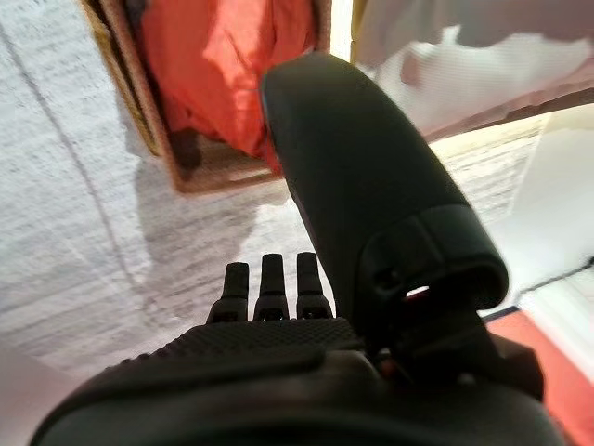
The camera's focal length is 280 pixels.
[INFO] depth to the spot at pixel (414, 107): 50.2 centimeters
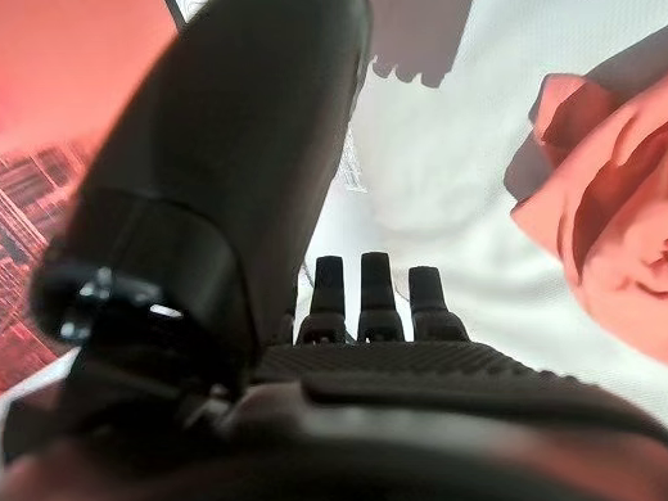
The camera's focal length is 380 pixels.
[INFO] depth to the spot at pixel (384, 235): 61.8 centimeters
